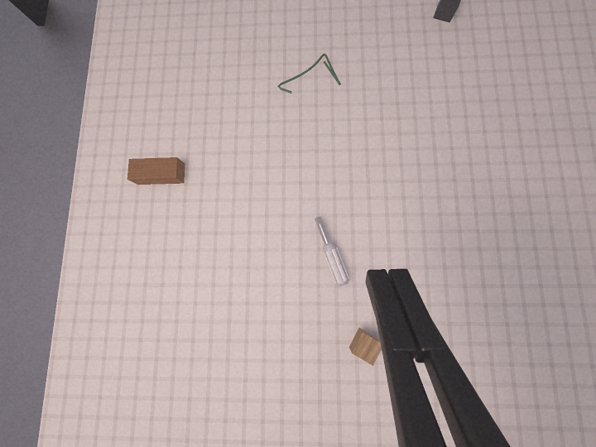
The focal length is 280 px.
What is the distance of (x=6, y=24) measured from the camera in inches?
50.44

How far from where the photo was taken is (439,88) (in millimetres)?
422

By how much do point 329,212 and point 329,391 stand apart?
0.239 metres

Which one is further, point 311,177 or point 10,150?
point 10,150

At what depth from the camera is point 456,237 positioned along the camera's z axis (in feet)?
1.262

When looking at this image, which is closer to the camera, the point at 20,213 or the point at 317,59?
the point at 317,59

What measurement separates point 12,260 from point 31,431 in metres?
0.636

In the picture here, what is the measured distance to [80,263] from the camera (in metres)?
0.404

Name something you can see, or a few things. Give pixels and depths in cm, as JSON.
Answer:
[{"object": "block", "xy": [156, 170], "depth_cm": 39.5}, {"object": "screwdriver", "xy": [332, 256], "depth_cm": 37.0}, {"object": "cube", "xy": [365, 346], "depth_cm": 34.0}]

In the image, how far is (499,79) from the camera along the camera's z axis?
41.9cm

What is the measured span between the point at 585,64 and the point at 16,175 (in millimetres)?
1772

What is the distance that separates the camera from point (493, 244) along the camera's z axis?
381mm

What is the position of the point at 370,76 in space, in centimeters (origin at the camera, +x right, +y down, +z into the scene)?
(11.3, -22.9, 43.0)

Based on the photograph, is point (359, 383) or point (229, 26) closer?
point (359, 383)

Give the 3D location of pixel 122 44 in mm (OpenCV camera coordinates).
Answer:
(-293, -300, 461)

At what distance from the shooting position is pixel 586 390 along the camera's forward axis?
347mm

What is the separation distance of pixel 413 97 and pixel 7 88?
1.722 meters

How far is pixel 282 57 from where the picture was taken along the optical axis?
443mm
